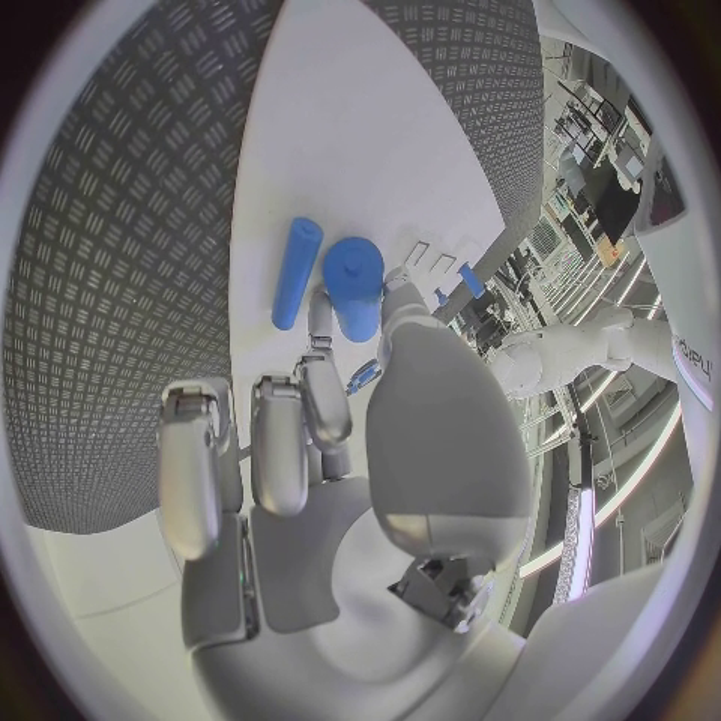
measured depth of the thin blue rod: 8.5 cm.
the thin blue rod long side: 5.0 cm.
